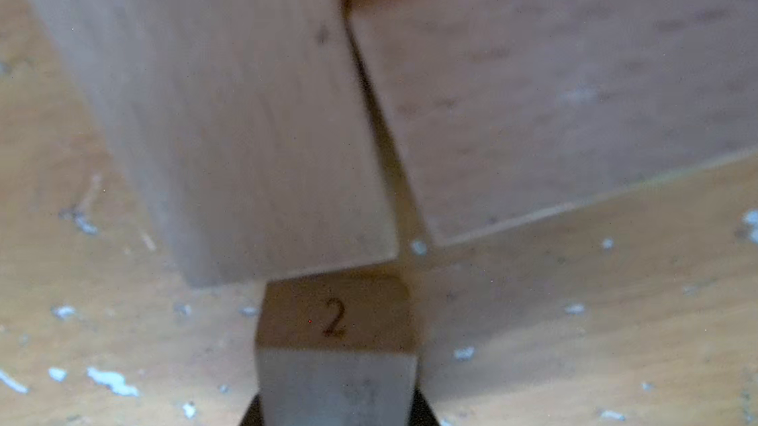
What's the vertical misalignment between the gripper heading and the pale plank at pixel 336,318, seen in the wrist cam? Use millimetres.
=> 36 millimetres up
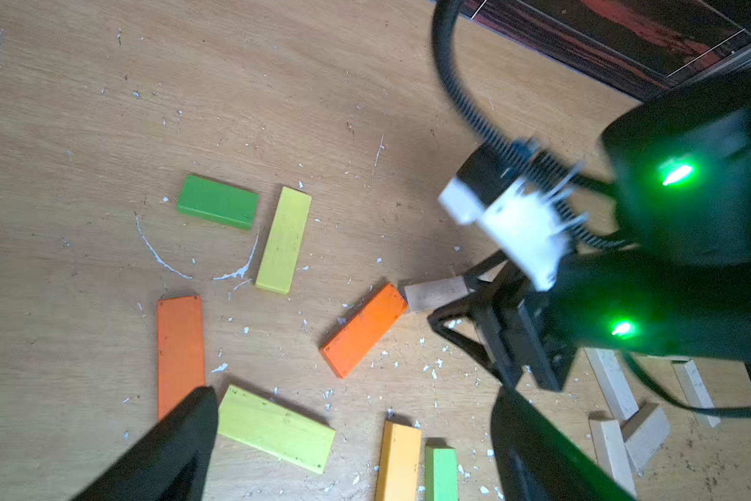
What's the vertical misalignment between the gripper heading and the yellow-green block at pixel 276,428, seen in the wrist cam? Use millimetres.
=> 140 millimetres down
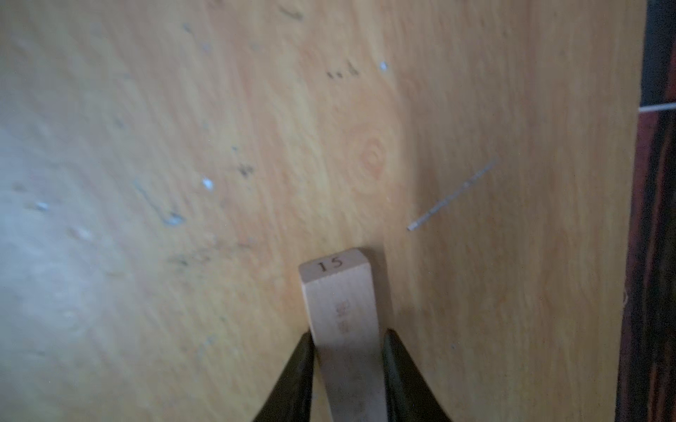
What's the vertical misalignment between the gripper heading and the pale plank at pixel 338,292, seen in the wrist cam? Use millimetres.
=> 28 millimetres up
